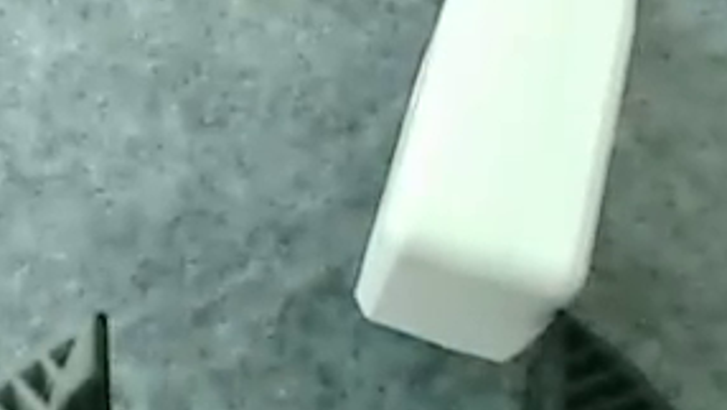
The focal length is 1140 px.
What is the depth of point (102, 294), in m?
0.155
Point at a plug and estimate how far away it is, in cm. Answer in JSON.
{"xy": [479, 250], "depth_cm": 12.1}
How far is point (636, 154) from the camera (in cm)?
15.9
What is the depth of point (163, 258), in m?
0.156
